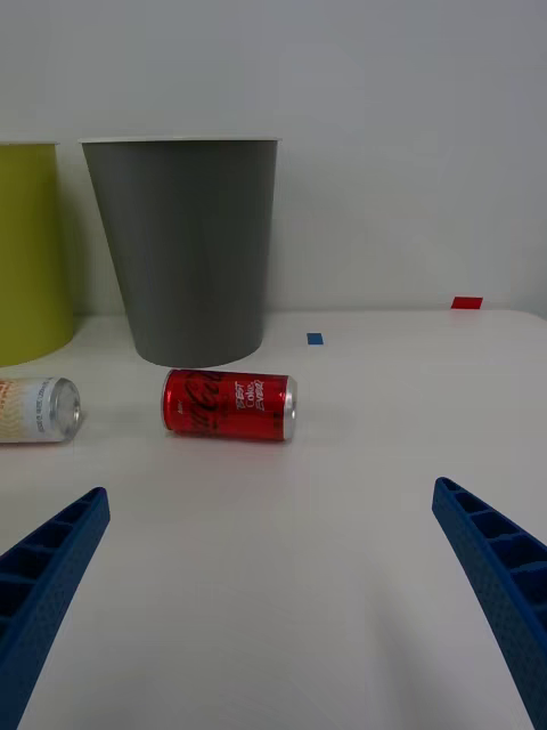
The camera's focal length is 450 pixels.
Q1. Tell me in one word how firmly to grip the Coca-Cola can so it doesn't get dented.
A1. Gently

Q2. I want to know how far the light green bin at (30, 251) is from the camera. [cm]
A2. 47.6

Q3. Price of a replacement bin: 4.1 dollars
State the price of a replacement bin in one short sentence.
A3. A replacement bin costs 4.1 dollars.

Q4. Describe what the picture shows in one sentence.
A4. Two cans lie on their sides on a white surface in front of a gray bin and a yellow-green bin, with blue gripper fingers at the left and right edges.

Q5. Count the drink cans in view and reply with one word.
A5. Two

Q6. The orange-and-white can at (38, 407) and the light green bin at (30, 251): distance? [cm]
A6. 21.7

